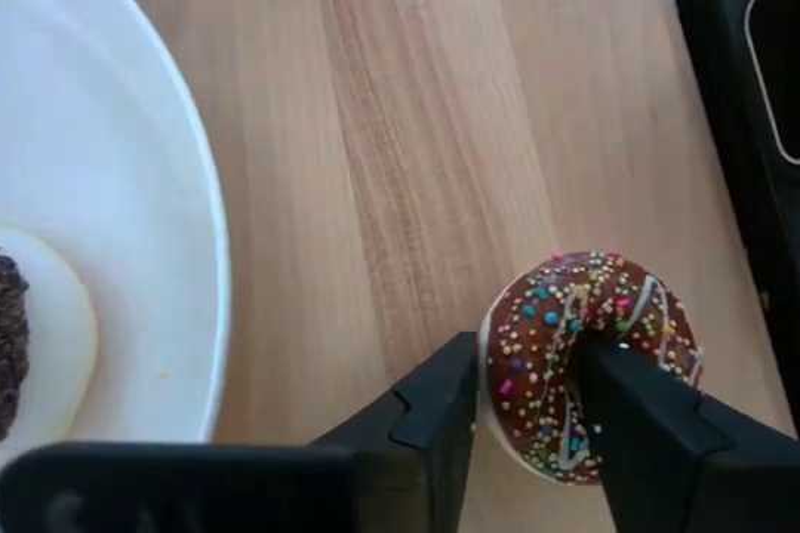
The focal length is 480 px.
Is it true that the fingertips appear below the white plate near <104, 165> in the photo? Yes.
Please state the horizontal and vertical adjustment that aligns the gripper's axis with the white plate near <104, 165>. Left 8.8 cm / up 4.2 cm.
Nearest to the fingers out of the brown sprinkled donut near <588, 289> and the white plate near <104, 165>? The brown sprinkled donut.
